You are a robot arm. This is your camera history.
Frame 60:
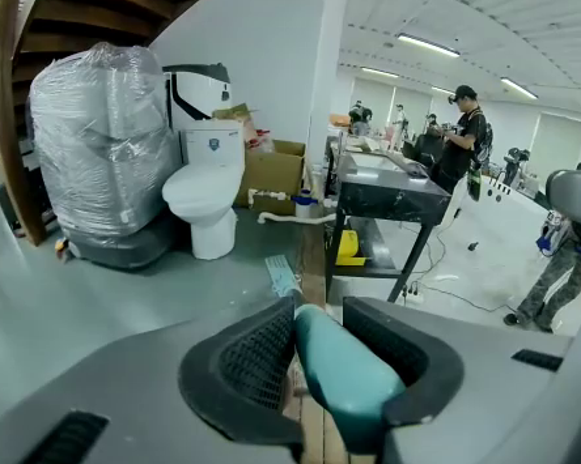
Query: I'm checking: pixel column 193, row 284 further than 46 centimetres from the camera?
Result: Yep.
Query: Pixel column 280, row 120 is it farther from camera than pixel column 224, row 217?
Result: Yep.
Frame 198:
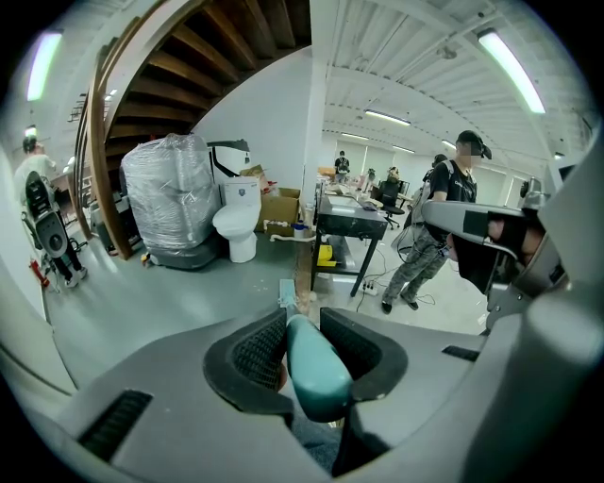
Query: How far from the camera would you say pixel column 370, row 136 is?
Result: 528 centimetres.
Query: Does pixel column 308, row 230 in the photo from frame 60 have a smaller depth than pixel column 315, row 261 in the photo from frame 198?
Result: Nope.
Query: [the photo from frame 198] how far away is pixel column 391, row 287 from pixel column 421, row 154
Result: 748 centimetres.
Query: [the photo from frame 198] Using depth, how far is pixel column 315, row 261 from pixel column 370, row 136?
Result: 700 centimetres.
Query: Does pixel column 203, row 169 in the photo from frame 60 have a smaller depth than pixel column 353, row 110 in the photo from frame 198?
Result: Yep.
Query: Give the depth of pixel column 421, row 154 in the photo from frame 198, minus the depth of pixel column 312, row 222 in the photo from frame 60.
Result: 336 centimetres.
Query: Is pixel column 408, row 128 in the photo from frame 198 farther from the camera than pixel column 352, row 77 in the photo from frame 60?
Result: Nope.
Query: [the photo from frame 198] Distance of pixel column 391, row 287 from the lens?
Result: 131 centimetres.
